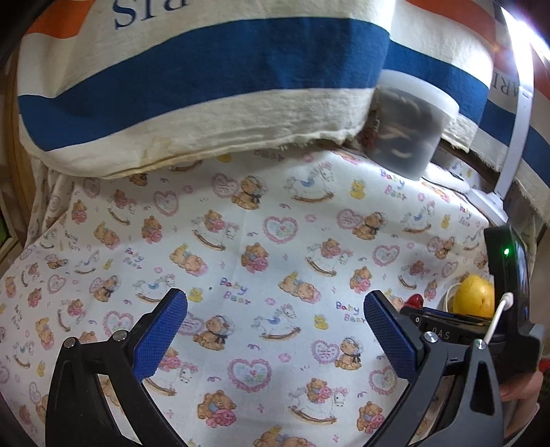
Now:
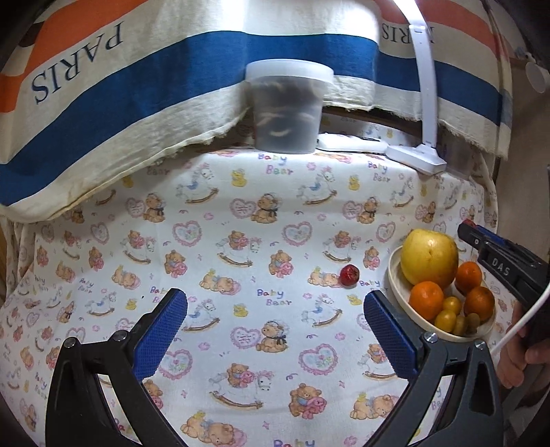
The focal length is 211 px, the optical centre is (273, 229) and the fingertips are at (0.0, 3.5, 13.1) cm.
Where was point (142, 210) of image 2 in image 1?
[232, 192]
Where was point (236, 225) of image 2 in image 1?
[335, 233]
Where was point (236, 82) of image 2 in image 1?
[374, 85]
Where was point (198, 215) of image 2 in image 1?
[300, 214]
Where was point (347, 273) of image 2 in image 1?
[415, 301]
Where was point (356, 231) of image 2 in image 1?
[430, 264]
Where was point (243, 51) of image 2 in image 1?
[385, 55]
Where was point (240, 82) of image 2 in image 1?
[375, 86]
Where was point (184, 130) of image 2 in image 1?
[323, 121]
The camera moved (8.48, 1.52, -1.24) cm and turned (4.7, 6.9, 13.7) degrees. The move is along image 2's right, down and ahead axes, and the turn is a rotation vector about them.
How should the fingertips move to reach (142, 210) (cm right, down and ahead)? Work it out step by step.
Match in image 1: (232, 192)
Lens distortion: too large to triangulate
Depth ≈ 21.6 cm
Right of the camera ≈ -15.6 cm
Down from the camera ≈ -2.2 cm
From the fingertips = (right, down, depth) - fingertips = (-15.6, -2.2, 21.6) - (0.0, 3.5, 13.1) = (-15.6, -5.7, 8.5) cm
Between the fingers? no
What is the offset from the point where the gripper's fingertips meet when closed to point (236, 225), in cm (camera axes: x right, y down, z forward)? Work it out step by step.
Match in image 1: (335, 233)
Lens distortion: small
With the camera's turn undone = (335, 233) rotated by (-4.7, -6.9, -13.7) degrees = (310, 238)
Disparity in x = 310 - 236 = 74 px
Pixels from centre = 310 - 273 = 37 px
Depth = (focal length * move right - pixels from centre * move ahead) / disparity = (211 * 8.48 - 37 * (-1.24)) / 74 = (1789.28 - (-45.88)) / 74 = 1835.16 / 74 = 24.8 cm
Right of the camera = (x - centre x) * depth / focal length = (236 - 273) * 24.8 / 211 = -4.3 cm
Down from the camera = (y - centre y) * depth / focal length = (225 - 229) * 24.8 / 211 = -0.5 cm
From the fingertips = (right, down, depth) - fingertips = (-4.3, -0.5, 24.8) - (0.0, 3.5, 13.1) = (-4.3, -4.0, 11.7) cm
Between the fingers? no
